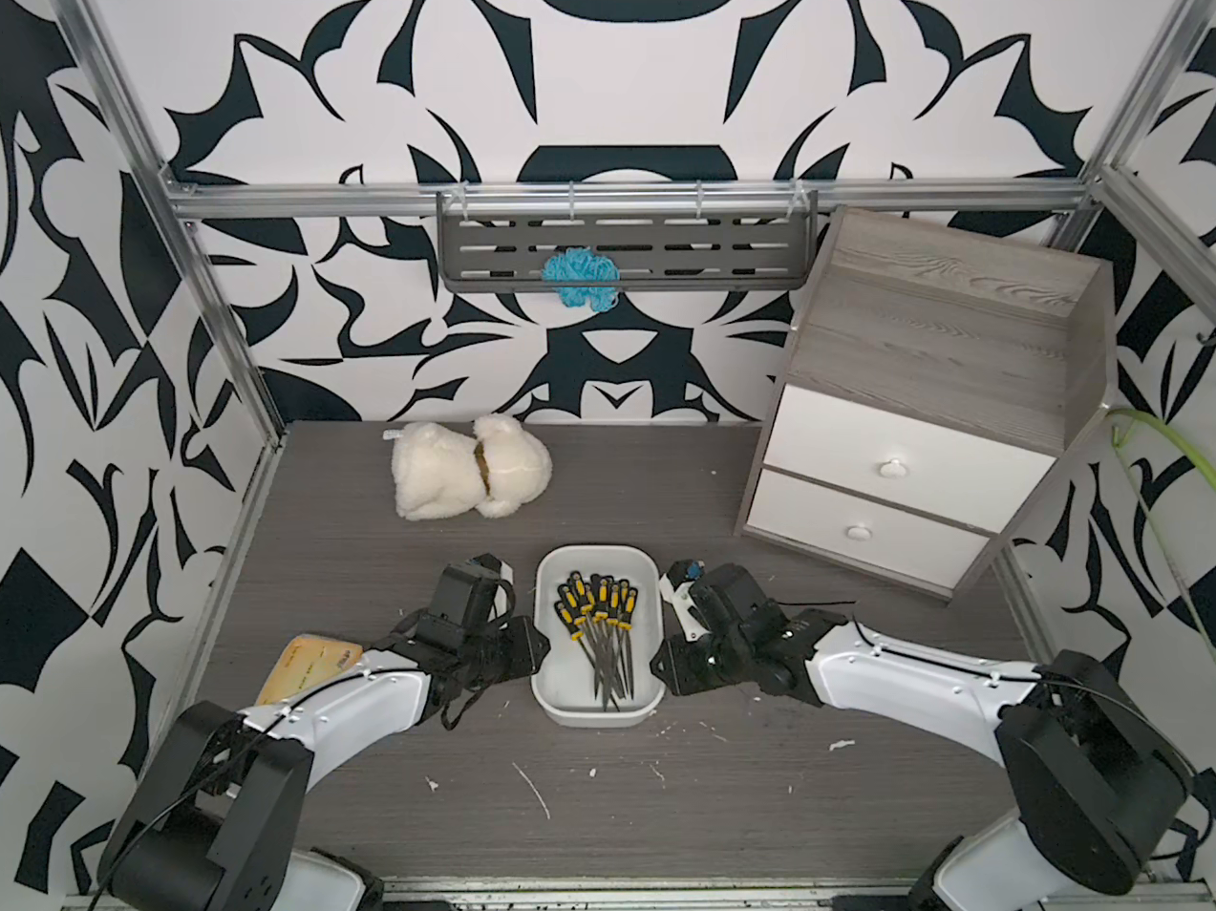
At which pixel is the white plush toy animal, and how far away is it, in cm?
(438, 472), 101.0 cm
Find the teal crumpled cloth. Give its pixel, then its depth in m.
(572, 264), 0.923 m
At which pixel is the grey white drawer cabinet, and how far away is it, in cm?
(931, 377), 84.4 cm
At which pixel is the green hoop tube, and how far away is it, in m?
(1124, 413), 0.873 m
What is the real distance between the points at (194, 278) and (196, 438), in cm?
22.3
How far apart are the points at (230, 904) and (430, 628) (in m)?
0.32
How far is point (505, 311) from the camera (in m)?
1.10
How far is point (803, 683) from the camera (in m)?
0.64
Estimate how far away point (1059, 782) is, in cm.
44.7
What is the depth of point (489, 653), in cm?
77.1
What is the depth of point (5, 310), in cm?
69.7
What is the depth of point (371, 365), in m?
1.17
